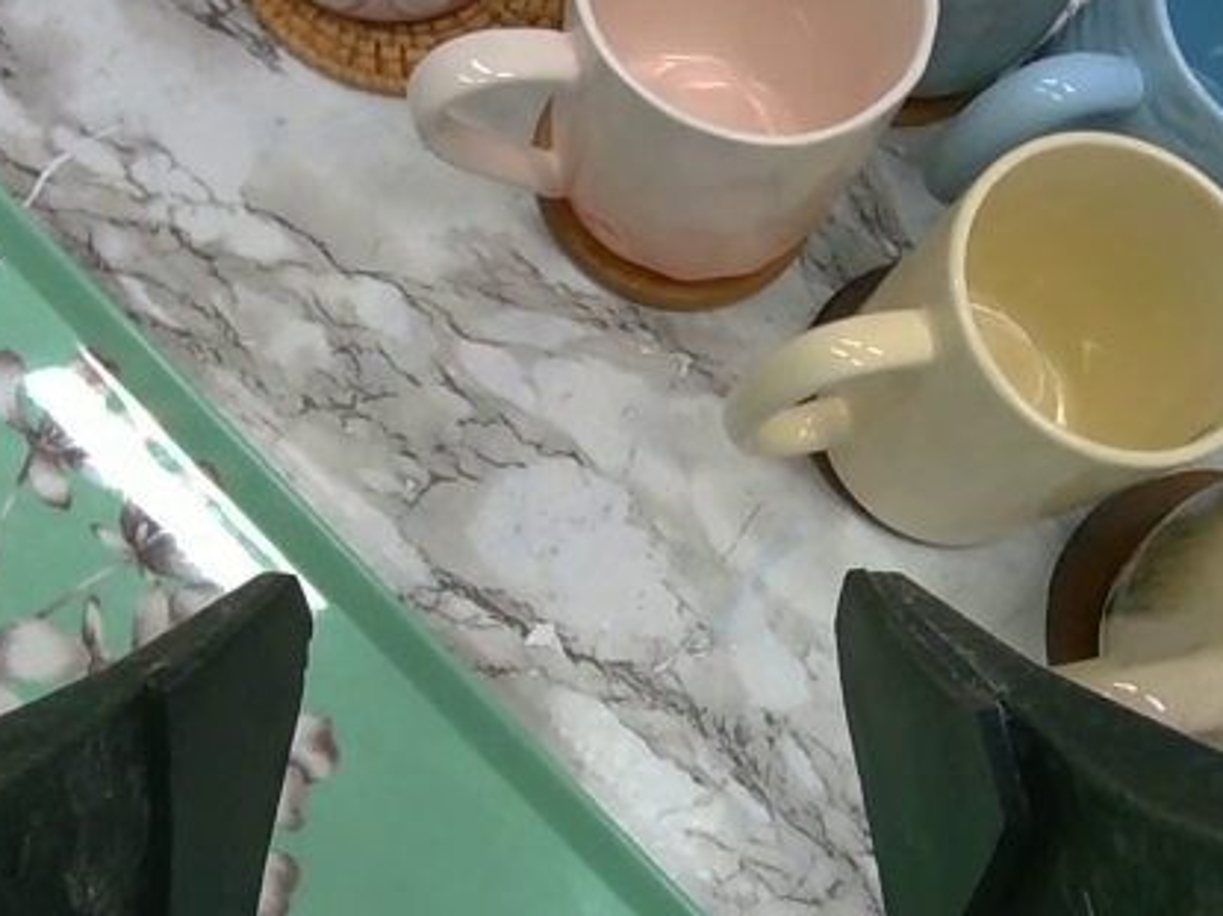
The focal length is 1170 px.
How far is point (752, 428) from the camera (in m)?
0.28
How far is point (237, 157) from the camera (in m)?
0.34
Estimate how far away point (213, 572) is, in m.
0.31
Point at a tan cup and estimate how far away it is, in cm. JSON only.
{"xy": [1074, 340], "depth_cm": 32.7}
